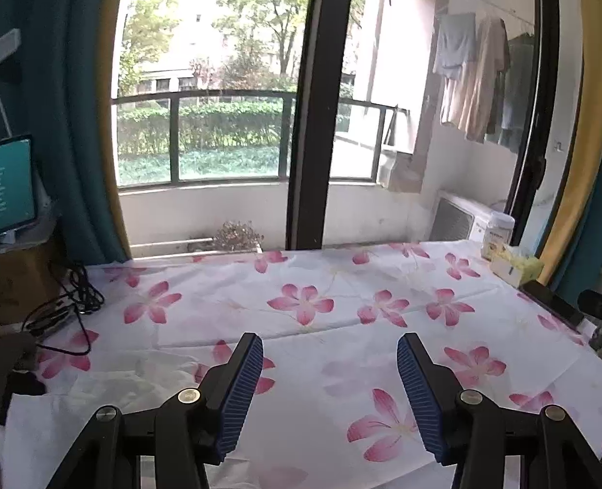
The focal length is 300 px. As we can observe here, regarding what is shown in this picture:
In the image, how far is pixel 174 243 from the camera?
6.150 feet

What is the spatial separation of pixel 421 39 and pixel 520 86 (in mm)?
790

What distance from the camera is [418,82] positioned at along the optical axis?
1869 mm

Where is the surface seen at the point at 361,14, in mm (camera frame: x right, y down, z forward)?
(382, -1663, 1664)

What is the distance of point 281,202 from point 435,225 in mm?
1298

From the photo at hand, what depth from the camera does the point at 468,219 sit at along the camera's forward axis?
6.460 ft

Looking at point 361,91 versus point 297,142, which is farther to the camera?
point 361,91

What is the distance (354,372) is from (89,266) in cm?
51.0

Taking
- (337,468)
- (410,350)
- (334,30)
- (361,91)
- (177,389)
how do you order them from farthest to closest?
(361,91) → (334,30) → (177,389) → (337,468) → (410,350)

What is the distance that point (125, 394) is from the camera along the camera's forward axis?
0.27 meters

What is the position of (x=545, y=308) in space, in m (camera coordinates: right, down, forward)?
(0.482, 0.122, 0.439)

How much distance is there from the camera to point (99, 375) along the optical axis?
0.29m

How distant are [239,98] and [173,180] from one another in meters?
0.67

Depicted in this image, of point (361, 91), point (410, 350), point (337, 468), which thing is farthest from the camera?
point (361, 91)

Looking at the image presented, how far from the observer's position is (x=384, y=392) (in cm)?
31.3

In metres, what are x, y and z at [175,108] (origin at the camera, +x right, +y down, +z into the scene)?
(-0.809, -0.863, 1.649)

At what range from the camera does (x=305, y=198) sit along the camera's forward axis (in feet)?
2.07

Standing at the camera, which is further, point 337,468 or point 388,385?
point 388,385

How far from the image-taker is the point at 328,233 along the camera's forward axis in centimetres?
224.1

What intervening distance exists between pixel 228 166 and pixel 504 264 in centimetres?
175.1

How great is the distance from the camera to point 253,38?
1.57m

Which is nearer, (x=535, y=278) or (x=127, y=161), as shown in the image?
(x=535, y=278)

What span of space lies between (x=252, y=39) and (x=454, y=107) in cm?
129.1
